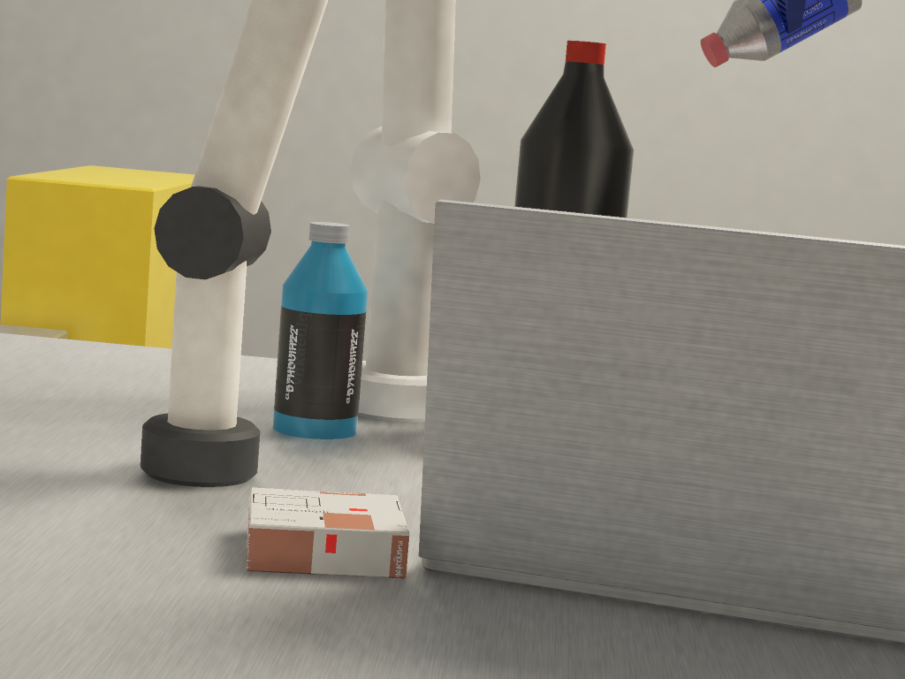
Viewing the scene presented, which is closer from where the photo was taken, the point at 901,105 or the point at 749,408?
the point at 749,408

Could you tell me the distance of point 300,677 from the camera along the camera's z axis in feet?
2.445

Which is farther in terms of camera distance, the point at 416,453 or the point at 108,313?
the point at 108,313

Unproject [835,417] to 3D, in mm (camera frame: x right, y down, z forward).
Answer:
(194, 40, 842)

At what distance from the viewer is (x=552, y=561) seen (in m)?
0.903

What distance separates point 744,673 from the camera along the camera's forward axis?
80.1cm

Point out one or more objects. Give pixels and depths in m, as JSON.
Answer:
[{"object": "laptop", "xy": [668, 416], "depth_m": 0.865}]

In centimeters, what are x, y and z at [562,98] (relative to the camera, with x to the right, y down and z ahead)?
(8.3, -18.3, 125.9)

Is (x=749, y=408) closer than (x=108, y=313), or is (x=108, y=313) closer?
(x=749, y=408)

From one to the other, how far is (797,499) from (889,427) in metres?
0.061

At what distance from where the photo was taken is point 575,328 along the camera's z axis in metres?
0.866

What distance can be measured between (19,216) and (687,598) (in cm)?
200.1

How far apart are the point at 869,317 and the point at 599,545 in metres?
0.189

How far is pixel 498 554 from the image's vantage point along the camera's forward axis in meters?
0.910

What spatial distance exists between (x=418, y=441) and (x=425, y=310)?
0.128 metres

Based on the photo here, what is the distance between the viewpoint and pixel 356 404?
1.265 meters

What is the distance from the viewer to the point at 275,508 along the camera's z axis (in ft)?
3.052

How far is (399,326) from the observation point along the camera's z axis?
4.400ft
